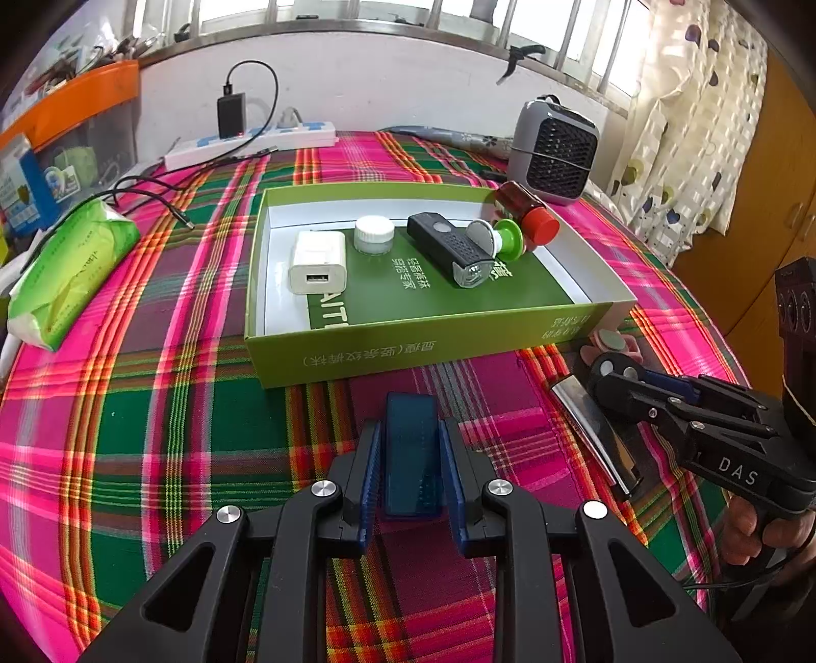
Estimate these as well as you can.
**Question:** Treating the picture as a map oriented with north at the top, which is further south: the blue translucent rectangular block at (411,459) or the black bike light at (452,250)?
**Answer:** the blue translucent rectangular block

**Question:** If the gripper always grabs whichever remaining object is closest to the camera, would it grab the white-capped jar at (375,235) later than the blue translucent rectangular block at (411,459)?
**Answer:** yes

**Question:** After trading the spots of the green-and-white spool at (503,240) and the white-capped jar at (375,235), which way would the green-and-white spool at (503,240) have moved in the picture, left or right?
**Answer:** left

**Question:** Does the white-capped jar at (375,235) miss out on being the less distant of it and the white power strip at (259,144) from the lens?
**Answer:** no

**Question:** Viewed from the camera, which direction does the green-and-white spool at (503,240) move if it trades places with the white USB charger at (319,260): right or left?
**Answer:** left

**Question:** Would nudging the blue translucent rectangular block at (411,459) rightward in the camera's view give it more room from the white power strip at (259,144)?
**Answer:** yes

